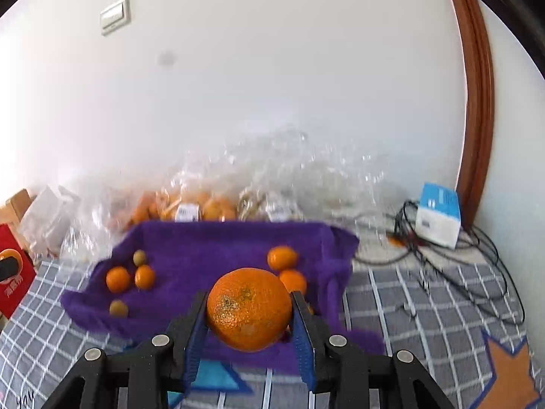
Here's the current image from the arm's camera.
The bumpy round mandarin measures thirty-nine millimetres across.
The camera sees the checked grey blanket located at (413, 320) at a depth of two hundred five millimetres.
The checked grey blanket and the bumpy round mandarin located at (249, 309) are two hundred twenty-nine millimetres apart.
The distance between the camera and the bumpy round mandarin comes out to ninety-five millimetres.
